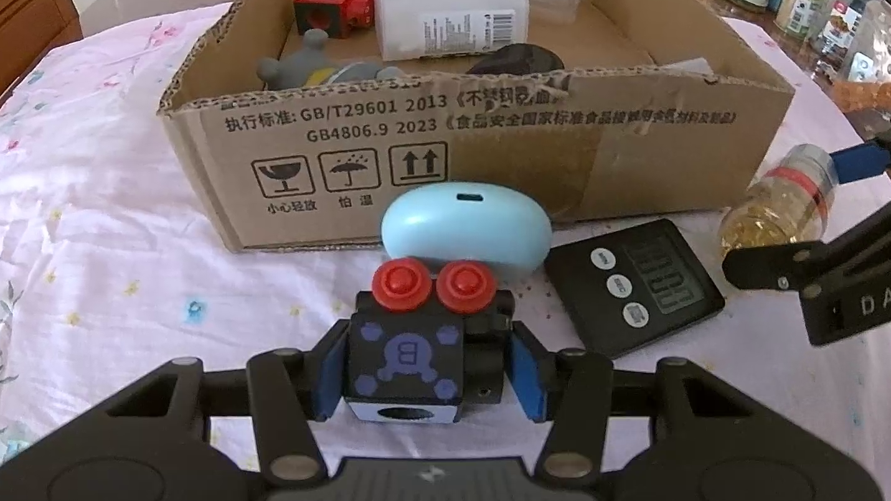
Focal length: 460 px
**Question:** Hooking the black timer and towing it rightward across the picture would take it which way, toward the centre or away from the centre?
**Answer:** Away from the centre

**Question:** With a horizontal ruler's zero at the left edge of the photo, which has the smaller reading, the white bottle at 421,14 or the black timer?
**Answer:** The white bottle

